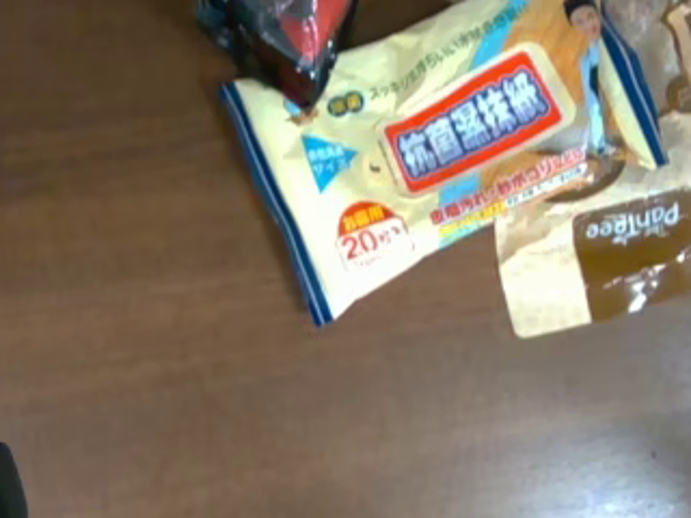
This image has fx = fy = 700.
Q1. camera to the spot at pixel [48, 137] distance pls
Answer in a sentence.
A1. The spot at pixel [48, 137] appears at a camera distance of 14.3 inches.

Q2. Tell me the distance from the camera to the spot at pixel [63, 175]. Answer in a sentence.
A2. In camera coordinates, the spot at pixel [63, 175] has a depth of 14.4 inches.

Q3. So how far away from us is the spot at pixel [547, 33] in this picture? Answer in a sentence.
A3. Seen from the camera, the spot at pixel [547, 33] lies at a depth of 13.4 inches.

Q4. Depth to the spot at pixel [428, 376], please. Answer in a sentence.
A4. The distance from the camera to the spot at pixel [428, 376] comes out to 15.6 inches.

